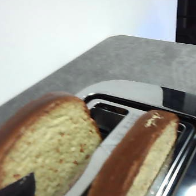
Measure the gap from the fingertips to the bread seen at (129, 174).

0.006 metres

